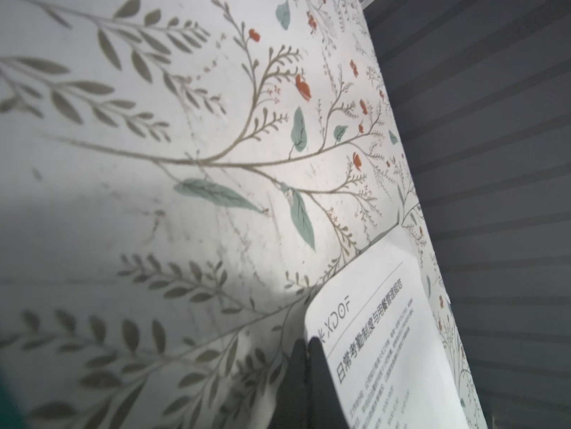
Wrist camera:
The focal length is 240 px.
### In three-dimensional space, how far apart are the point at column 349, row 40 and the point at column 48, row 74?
266 mm.

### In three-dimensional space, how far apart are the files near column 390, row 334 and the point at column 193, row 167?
178 mm.

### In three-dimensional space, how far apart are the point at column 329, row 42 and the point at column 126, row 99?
195 mm.

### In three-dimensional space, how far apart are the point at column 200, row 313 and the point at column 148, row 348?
17 mm.

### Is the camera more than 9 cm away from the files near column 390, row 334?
Yes.

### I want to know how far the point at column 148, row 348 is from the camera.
74 mm.

